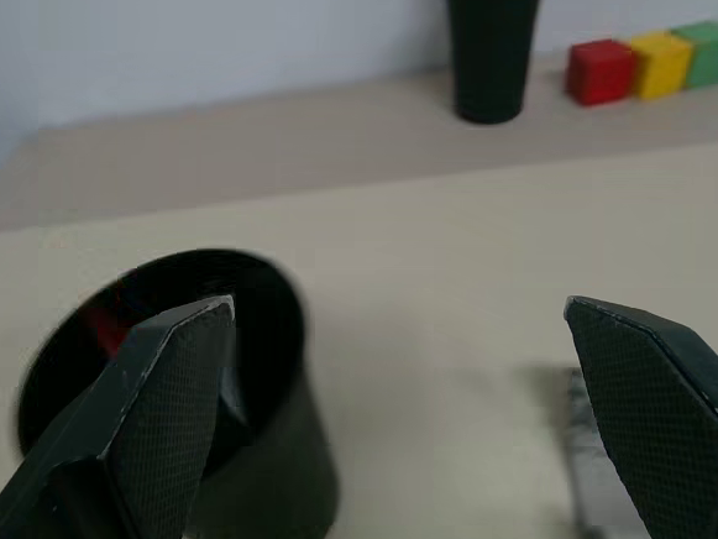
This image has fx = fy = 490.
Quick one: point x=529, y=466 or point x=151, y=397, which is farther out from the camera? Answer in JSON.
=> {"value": "point x=529, y=466"}
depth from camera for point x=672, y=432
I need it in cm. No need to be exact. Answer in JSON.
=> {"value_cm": 7}
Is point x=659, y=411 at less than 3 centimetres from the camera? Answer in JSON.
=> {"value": false}
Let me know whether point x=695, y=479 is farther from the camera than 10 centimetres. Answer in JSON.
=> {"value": false}
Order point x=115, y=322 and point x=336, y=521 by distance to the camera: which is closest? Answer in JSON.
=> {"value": "point x=115, y=322"}
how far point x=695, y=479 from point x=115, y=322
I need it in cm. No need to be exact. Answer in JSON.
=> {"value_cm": 16}
